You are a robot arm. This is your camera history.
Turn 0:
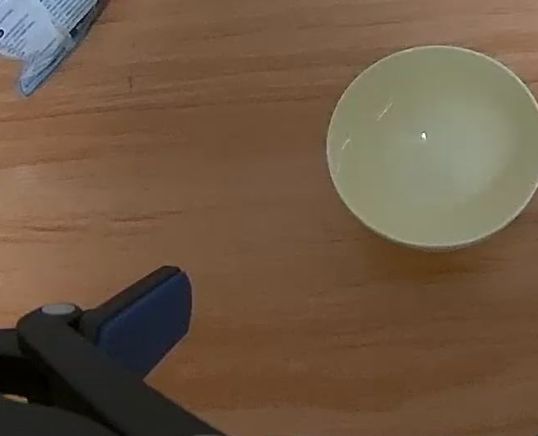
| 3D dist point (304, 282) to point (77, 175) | 18.7 cm |
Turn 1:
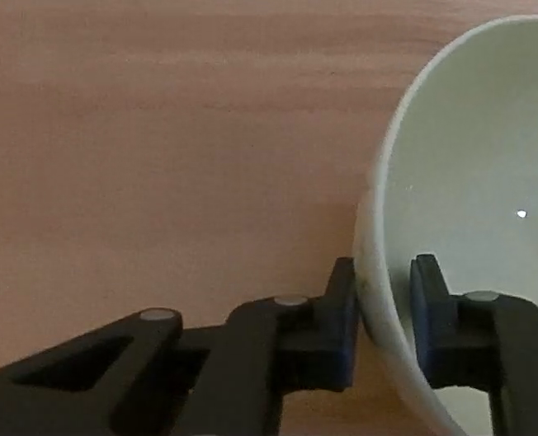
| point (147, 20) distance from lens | 24.8 cm |
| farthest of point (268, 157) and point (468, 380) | point (268, 157) |
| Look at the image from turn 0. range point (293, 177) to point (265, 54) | 10.2 cm |
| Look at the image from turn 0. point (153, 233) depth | 41.3 cm |
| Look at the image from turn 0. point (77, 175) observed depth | 44.1 cm |
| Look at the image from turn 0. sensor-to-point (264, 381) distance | 36.5 cm |
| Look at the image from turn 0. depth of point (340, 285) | 37.2 cm |
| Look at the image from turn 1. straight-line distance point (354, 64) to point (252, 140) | 5.6 cm |
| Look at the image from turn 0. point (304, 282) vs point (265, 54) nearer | point (304, 282) |
